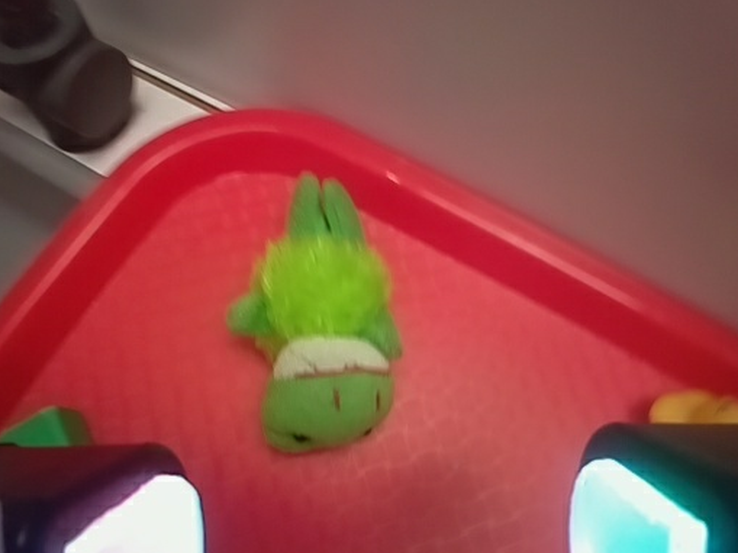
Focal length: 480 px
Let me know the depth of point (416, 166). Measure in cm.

17 cm

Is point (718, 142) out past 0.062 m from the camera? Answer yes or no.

Yes

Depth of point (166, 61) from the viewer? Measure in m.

0.20 m

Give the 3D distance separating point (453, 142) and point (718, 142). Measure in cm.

8 cm

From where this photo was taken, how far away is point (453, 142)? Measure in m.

0.16 m

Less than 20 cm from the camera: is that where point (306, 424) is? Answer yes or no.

Yes

